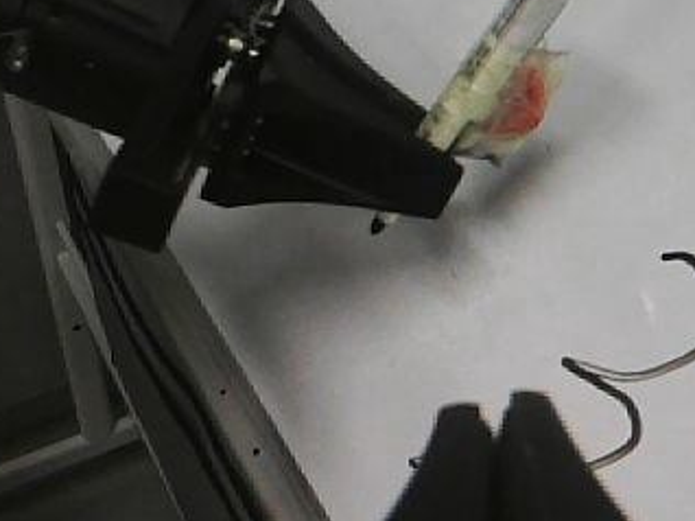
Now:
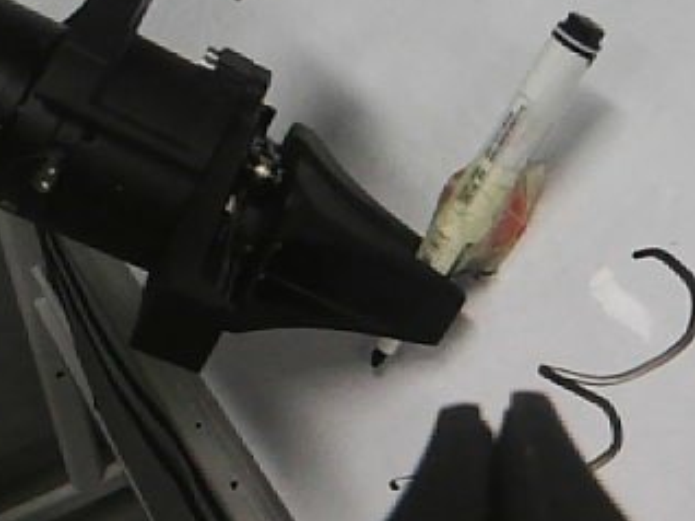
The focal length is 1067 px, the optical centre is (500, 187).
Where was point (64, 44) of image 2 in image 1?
moved
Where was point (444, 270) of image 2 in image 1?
moved
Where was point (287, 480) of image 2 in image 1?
[306, 443]
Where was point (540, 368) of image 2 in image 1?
[564, 359]
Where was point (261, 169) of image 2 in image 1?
moved
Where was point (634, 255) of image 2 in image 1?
[663, 256]
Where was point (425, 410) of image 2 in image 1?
[446, 393]
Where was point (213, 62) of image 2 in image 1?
moved
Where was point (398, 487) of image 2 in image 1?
[411, 469]
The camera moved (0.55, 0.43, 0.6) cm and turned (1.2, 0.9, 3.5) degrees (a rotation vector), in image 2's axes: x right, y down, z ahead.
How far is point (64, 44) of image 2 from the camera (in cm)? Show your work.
In image 1: it moved, so can't triangulate
Depth ≈ 29.2 cm
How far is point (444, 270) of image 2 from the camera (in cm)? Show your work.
In image 1: it moved, so can't triangulate
Depth ≈ 34.0 cm
